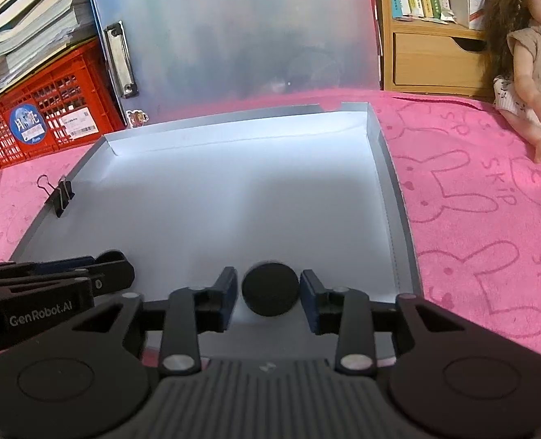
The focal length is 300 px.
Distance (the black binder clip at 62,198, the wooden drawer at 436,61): 0.451 m.
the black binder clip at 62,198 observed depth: 0.251 m.
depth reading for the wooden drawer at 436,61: 0.298 m.
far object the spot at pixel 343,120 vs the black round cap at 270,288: The spot at pixel 343,120.
